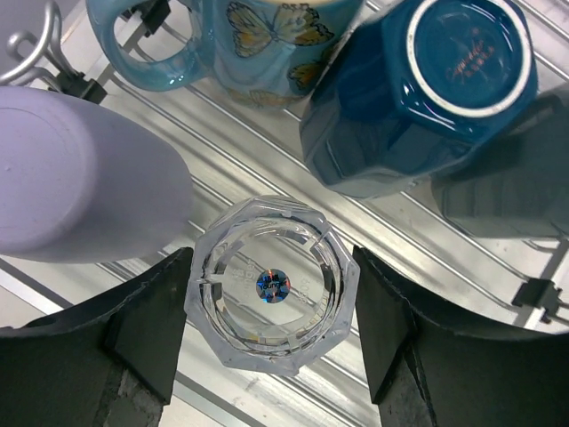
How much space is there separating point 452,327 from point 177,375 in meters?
0.240

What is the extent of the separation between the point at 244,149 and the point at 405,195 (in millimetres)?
133

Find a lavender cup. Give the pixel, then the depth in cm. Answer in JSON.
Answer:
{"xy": [80, 178], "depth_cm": 10.8}

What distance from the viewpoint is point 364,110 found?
0.433 feet

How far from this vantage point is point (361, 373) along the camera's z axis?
0.268m

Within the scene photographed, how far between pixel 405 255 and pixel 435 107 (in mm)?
179

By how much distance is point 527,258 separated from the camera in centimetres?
28.6

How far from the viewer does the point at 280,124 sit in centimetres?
26.9

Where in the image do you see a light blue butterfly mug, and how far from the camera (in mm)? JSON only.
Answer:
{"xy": [267, 36], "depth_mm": 133}

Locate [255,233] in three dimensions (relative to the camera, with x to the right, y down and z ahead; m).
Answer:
(-0.013, 0.006, 0.129)

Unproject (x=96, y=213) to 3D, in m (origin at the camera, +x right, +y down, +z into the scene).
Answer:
(-0.064, -0.001, 0.114)

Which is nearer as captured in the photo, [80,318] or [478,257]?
[80,318]

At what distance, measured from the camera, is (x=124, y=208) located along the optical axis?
128mm

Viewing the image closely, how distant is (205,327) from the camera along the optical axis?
0.126 m

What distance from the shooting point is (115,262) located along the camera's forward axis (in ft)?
0.831

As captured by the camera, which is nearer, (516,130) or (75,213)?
(75,213)

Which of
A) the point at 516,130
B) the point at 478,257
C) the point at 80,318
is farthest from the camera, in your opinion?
the point at 478,257

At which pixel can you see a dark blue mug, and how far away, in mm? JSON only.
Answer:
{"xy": [427, 89], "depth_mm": 114}

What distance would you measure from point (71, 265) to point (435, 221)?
0.920 feet

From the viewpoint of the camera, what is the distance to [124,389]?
0.086 metres

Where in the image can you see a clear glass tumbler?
[271,285]
